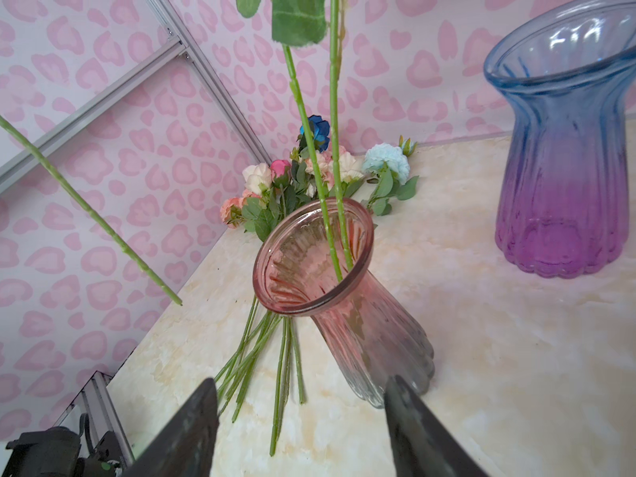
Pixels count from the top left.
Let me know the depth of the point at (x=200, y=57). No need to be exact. 71 cm
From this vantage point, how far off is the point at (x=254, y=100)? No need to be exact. 75 cm
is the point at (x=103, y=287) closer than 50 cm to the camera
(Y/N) N
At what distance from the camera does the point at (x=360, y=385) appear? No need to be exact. 27 cm
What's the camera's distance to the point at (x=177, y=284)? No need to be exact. 75 cm
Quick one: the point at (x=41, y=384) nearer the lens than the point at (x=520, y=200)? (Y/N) N
